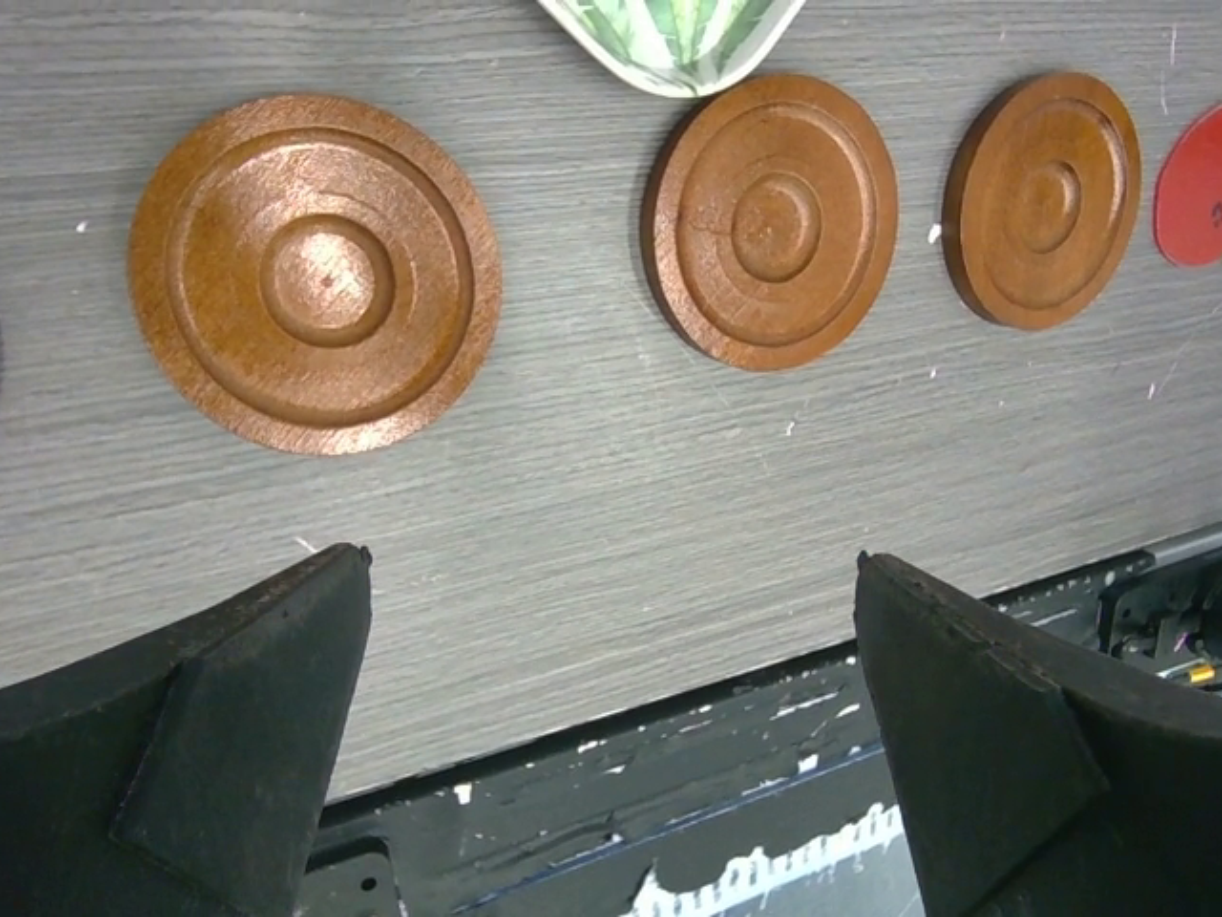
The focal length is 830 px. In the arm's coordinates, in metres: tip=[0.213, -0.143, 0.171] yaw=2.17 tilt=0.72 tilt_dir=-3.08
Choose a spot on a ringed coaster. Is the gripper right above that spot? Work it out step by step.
Ringed coaster: at (312, 237)
Where the gripper would land: (436, 411)
Gap right in the image ≈ -0.035 m
Gap up in the image ≈ 0.057 m
Image right, in the arm's axes = (cos(yaw), sin(yaw)) = (cos(2.17), sin(2.17)) = (-0.564, 0.826)
Image up, in the arm's axes = (-sin(yaw), cos(yaw)) = (-0.826, -0.564)
Move = gap right · image right + gap up · image up = -0.035 · (-0.564, 0.826) + 0.057 · (-0.826, -0.564) = (-0.027, -0.061) m
Target = tip + move = (0.213, -0.143) + (-0.027, -0.061) = (0.186, -0.204) m
Length of the move = √((-0.027)² + (-0.061)²) = 0.067 m
Lined up (within 0.02 m)? 0.067 ≥ 0.02, so no
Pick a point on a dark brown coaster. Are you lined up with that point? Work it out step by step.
Dark brown coaster: at (1043, 190)
Where the gripper would land: (436, 411)
Gap right in the image ≈ 0.272 m
Gap up in the image ≈ 0.079 m
Image right, in the arm's axes = (cos(yaw), sin(yaw)) = (cos(2.17), sin(2.17)) = (-0.564, 0.826)
Image up, in the arm's axes = (-sin(yaw), cos(yaw)) = (-0.826, -0.564)
Move = gap right · image right + gap up · image up = 0.272 · (-0.564, 0.826) + 0.079 · (-0.826, -0.564) = (-0.219, 0.180) m
Target = tip + move = (0.213, -0.143) + (-0.219, 0.180) = (-0.006, 0.037) m
Length of the move = √((-0.219)² + 0.180²) = 0.283 m
Lined up (within 0.02 m)? 0.283 ≥ 0.02, so no
